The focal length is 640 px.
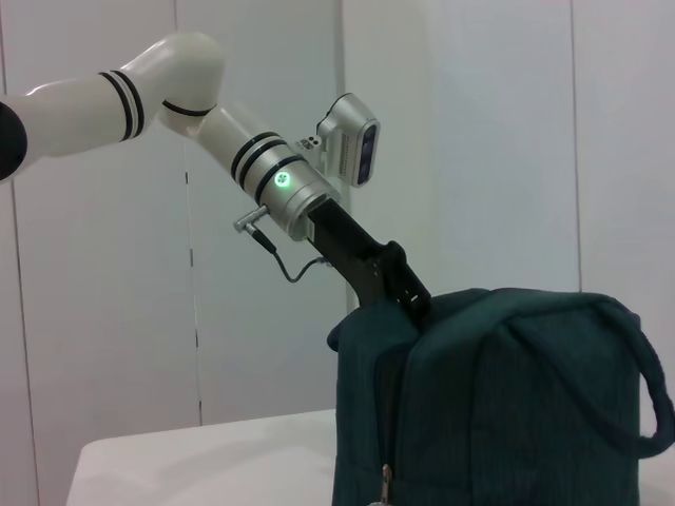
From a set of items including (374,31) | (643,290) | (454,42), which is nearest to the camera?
(643,290)

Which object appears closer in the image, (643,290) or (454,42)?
(643,290)

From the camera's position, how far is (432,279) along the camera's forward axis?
1.067 metres

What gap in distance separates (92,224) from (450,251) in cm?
86.9

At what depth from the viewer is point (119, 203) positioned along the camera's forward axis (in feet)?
4.786

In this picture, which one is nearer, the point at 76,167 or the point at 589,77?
the point at 589,77

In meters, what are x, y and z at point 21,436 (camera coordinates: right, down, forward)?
(-0.738, 0.417, 1.475)

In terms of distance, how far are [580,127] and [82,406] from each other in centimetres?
127.1

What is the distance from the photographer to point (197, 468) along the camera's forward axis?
2.117 ft

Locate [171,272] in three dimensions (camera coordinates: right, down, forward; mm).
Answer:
(-404, 41, 1495)

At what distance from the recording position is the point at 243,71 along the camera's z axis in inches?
57.40

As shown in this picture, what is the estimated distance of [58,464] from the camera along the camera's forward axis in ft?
4.906

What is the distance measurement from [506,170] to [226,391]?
0.973 m

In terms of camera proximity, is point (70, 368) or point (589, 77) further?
point (70, 368)

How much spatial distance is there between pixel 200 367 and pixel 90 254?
0.364 m

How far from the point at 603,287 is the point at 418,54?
0.538 m

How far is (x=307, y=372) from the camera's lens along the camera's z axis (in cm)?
157.4

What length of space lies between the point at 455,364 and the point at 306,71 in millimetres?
1236

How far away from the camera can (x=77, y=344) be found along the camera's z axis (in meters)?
1.474

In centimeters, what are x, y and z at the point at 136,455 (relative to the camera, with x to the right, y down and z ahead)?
(-22.0, 21.3, 68.3)

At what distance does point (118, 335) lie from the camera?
1.489m

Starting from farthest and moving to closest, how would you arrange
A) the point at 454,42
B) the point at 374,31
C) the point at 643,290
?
1. the point at 374,31
2. the point at 454,42
3. the point at 643,290

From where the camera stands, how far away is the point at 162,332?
4.937ft
